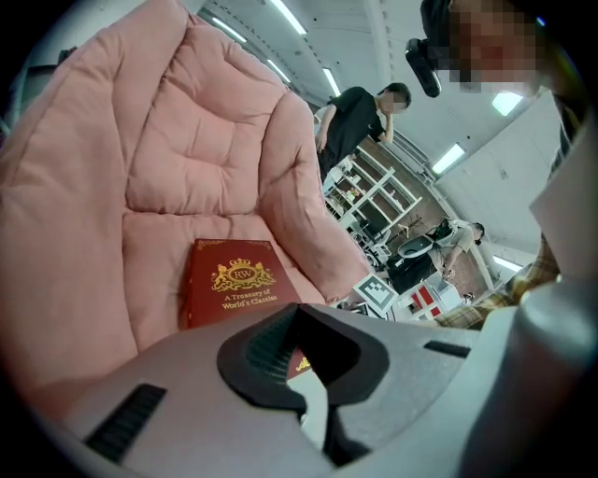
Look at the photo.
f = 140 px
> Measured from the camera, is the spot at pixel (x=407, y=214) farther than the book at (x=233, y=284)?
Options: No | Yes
Yes
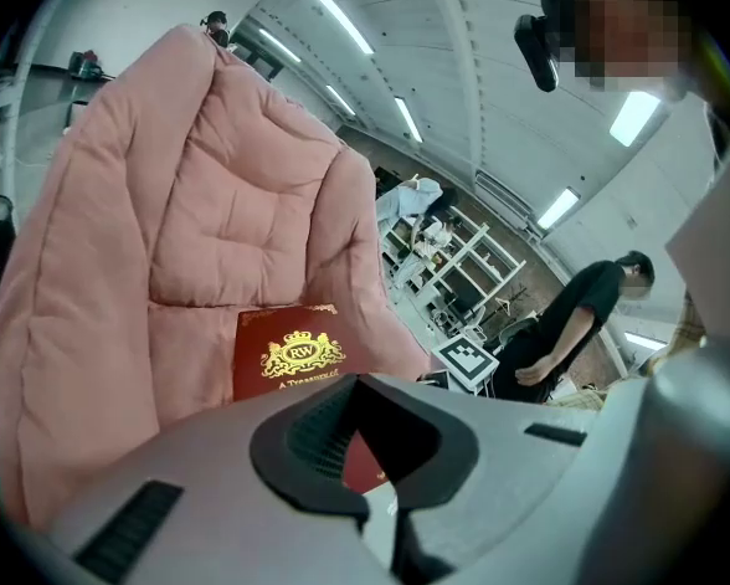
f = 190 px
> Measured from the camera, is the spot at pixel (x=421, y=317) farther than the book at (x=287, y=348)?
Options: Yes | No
Yes
